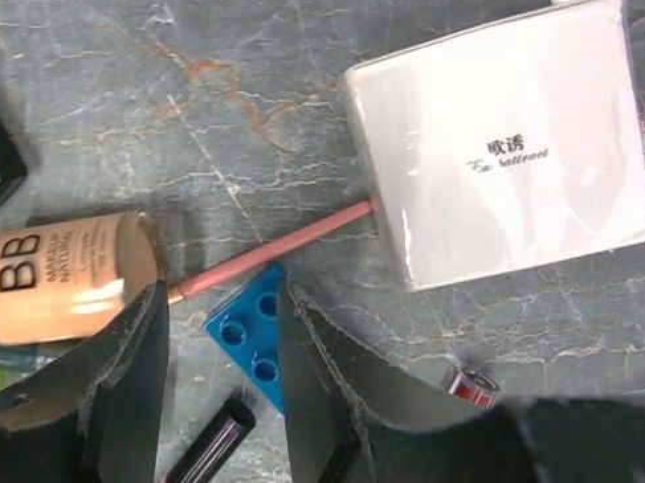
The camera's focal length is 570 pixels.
### Length of the straight line joining the spot at pixel (266, 344) and the spot at pixel (305, 93)? Measure in cm.
8.1

### Which one is more in the foreground, the spot at pixel (305, 93) or the spot at pixel (506, 192)?
spot at pixel (506, 192)

### does the camera sit more than 8 cm from the spot at pixel (427, 263)
Yes or no?
yes

### What's farther from the viewpoint: the spot at pixel (25, 303) or the spot at pixel (571, 332)?
spot at pixel (571, 332)

### Where along the depth axis is the spot at pixel (266, 344), counting from the camera? Measure in cm.
18.6

